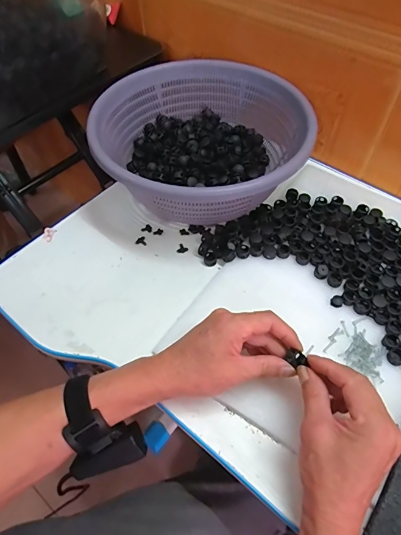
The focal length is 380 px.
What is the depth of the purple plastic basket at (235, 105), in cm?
54.0
